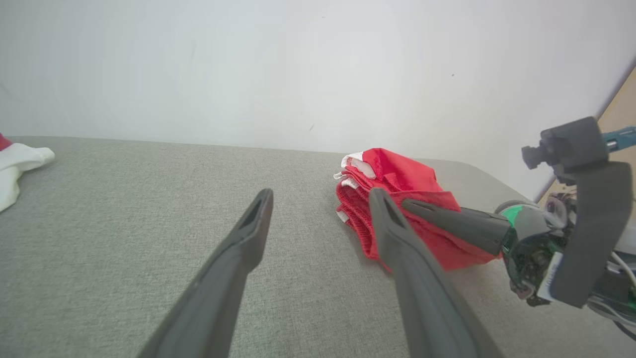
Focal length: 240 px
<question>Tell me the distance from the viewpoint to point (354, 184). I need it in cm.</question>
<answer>27.4 cm</answer>
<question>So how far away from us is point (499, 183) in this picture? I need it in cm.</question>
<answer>59.5 cm</answer>
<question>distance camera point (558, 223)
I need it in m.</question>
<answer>0.155 m</answer>
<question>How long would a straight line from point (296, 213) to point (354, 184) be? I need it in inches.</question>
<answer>3.0 in</answer>
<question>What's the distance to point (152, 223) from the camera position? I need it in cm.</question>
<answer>22.9 cm</answer>
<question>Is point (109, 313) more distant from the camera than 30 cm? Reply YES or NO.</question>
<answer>NO</answer>
